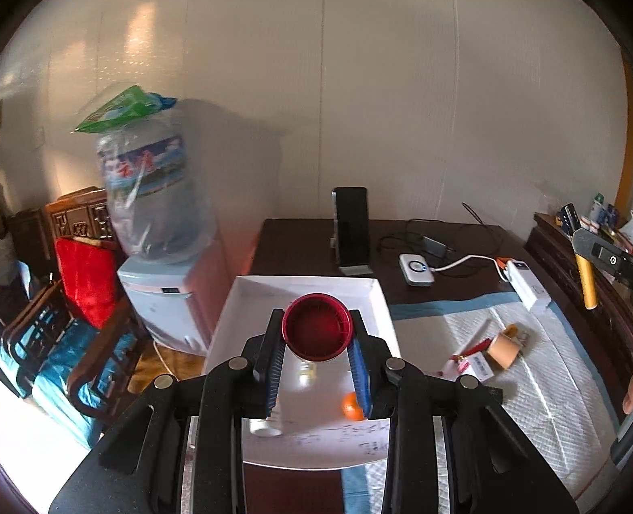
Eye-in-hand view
Input: From the camera's point of view, is the white tray at pixel [310, 283] or the spot at pixel [326, 131] farther away?
Output: The spot at pixel [326, 131].
Input: From the camera's point of view, is the spot at pixel [421, 360] or the spot at pixel [200, 66] farther away?
Output: The spot at pixel [200, 66].
Input: From the camera's point of view, is the spot at pixel [276, 321] or the spot at pixel [367, 374] farther away?
Output: The spot at pixel [276, 321].
